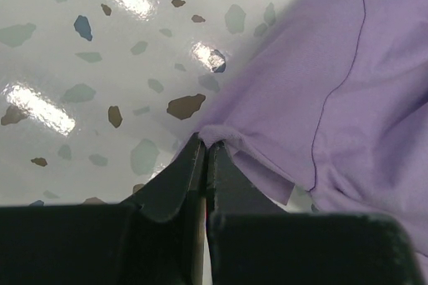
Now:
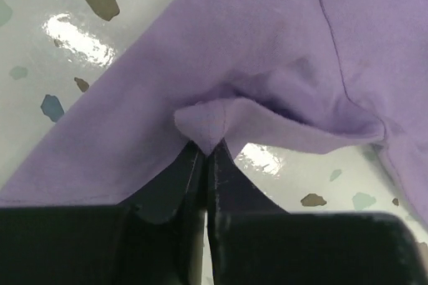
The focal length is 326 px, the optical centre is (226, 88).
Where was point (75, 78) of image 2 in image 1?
[101, 4]
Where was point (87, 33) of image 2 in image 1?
out of view
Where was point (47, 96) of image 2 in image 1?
[79, 16]
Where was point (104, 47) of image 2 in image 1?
out of view
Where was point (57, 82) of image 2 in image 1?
[88, 6]
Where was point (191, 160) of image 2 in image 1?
on the gripper
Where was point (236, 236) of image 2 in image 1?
on the gripper
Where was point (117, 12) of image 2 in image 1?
out of view
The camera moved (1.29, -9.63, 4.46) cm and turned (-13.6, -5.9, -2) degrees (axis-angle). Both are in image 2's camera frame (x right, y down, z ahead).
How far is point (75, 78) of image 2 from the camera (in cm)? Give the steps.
In image 1: (101, 4)
Lens distortion: small
Without the rotation = (101, 4) rotated by (13.6, 5.9, 2) degrees = (133, -85)
Shift in y = -85 - 78 = -163 px
Pixels from centre = -85 - 88 = -173 px
Depth = (focal length * move down - pixels from centre * move ahead) / shift = (326 * (-9.63) - (-173) * 4.46) / (-163) = (-3139.38 - (-771.58)) / (-163) = -2367.8 / (-163) = 14.5 cm
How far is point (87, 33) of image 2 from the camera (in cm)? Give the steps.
In image 1: out of view, so can't triangulate
Estimated depth: about 13.9 cm
